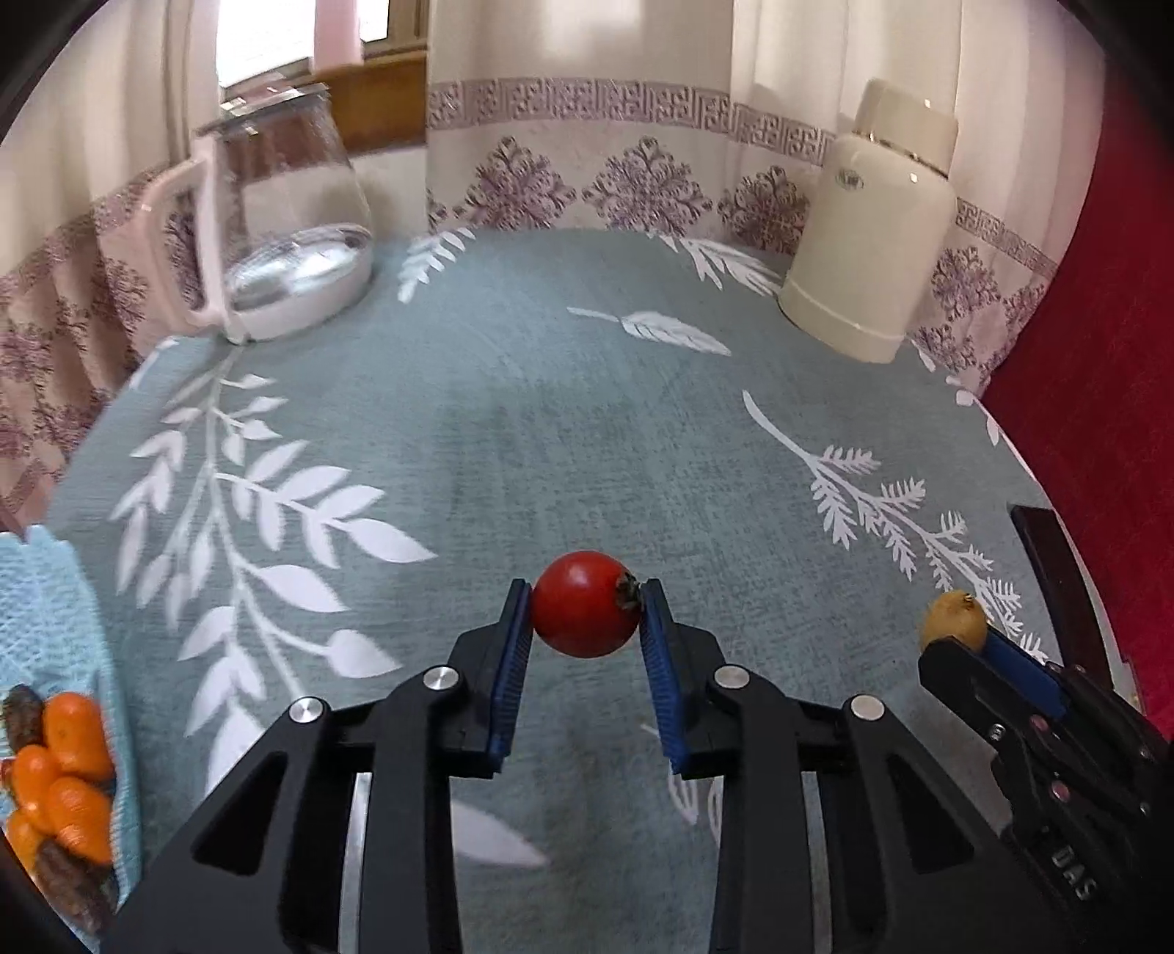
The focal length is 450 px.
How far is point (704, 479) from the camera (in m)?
0.21
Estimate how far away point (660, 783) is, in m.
0.12
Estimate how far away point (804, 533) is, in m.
0.20
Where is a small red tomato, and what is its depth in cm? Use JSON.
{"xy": [585, 607], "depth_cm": 11.0}
